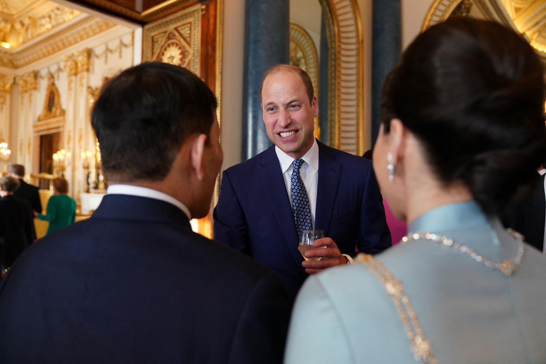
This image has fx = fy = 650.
**Determine the distance from the blue patterned tie near (x=299, y=199) to the white dress shirt near (x=306, y=177).**
It's about 0.08 meters.

